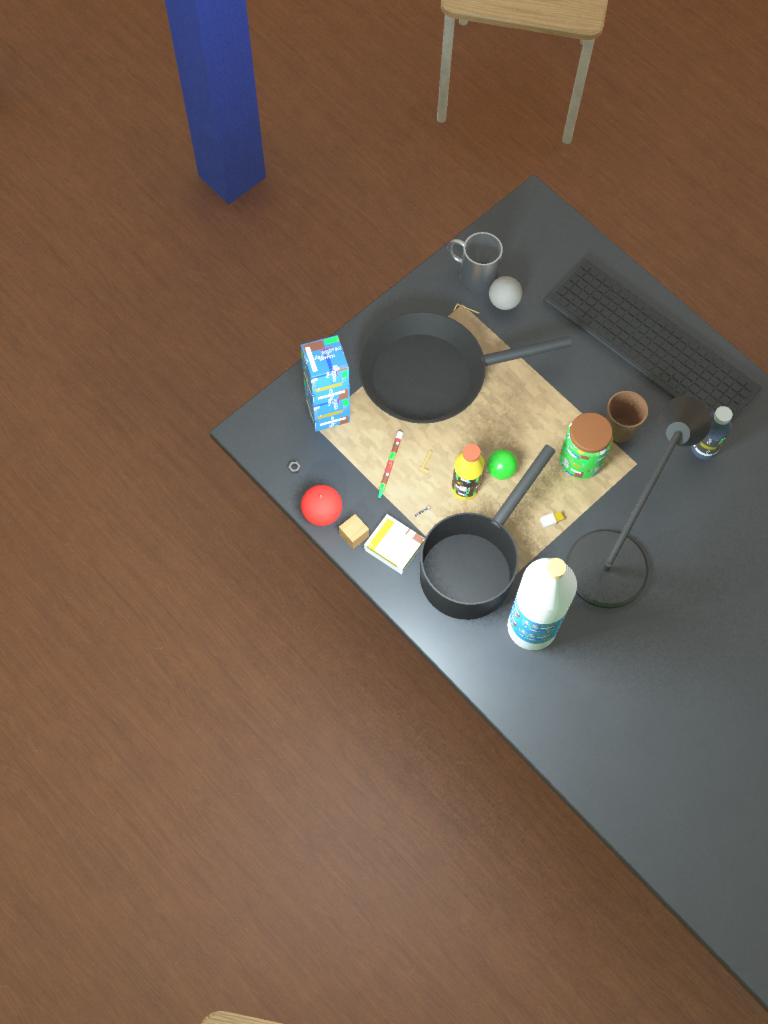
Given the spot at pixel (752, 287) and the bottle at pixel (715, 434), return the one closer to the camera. the bottle at pixel (715, 434)
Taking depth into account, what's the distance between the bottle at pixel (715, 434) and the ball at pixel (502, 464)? 0.39m
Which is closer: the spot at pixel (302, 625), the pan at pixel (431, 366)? the pan at pixel (431, 366)
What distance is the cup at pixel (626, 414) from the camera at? 2.43m
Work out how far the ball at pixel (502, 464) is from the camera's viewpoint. 2.35m
